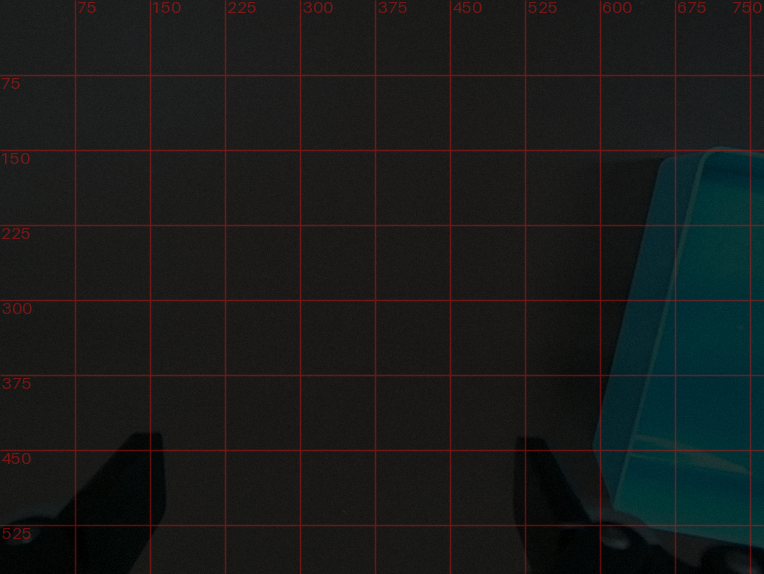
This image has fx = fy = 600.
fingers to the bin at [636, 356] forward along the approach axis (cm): 33.8
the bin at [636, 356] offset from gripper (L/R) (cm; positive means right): 23.1
